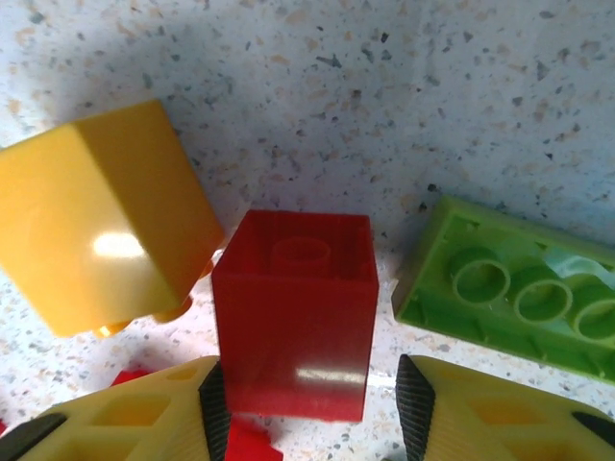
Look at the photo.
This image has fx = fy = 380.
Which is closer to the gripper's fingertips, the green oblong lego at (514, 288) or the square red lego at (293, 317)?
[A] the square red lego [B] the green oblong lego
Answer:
[A] the square red lego
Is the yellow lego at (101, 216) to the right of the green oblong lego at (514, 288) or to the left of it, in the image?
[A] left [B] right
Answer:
[A] left
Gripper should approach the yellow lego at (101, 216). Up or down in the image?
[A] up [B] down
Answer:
[A] up
